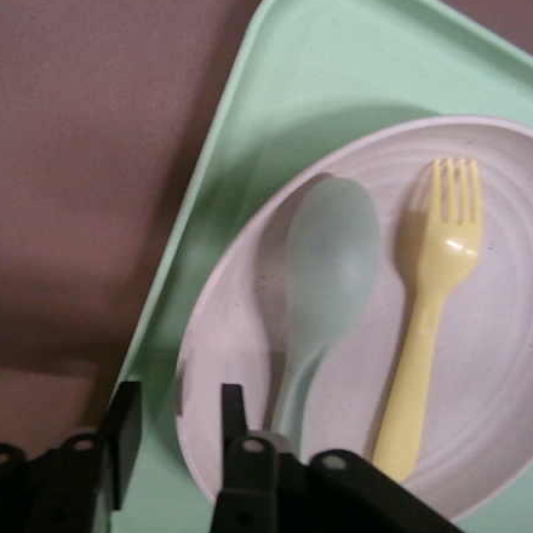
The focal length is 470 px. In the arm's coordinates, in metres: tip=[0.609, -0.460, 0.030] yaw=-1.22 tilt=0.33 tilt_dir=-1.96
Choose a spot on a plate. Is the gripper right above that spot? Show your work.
Plate: at (521, 355)
Where the gripper would land: (180, 428)
Offset right in the image ≈ 0.173 m
Offset up in the image ≈ -0.011 m, ignoring height (the point only appears above the landing spot because of the viewpoint)
Image right, in the arm's axes = (cos(yaw), sin(yaw)) = (cos(-1.22), sin(-1.22)) = (0.344, -0.939)
Image up, in the arm's axes = (-sin(yaw), cos(yaw)) = (0.939, 0.344)
Move = offset right × image right + offset up × image up = 0.173 × (0.344, -0.939) + (-0.011) × (0.939, 0.344) = (0.049, -0.166) m
Target = tip + move = (0.609, -0.460) + (0.049, -0.166) = (0.658, -0.626) m
Distance to move = √(0.049² + (-0.166)²) = 0.173 m
Lined up (within 0.02 m)? 0.173 ≥ 0.02, so no
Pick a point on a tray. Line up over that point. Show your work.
Tray: at (327, 41)
Where the gripper would land: (180, 428)
Offset right in the image ≈ 0.062 m
Offset up in the image ≈ 0.129 m
Image right, in the arm's axes = (cos(yaw), sin(yaw)) = (cos(-1.22), sin(-1.22)) = (0.344, -0.939)
Image up, in the arm's axes = (-sin(yaw), cos(yaw)) = (0.939, 0.344)
Move = offset right × image right + offset up × image up = 0.062 × (0.344, -0.939) + 0.129 × (0.939, 0.344) = (0.142, -0.014) m
Target = tip + move = (0.609, -0.460) + (0.142, -0.014) = (0.751, -0.474) m
Distance to move = √(0.142² + (-0.014)²) = 0.143 m
Already lined up (within 0.02 m)? 0.143 ≥ 0.02, so no
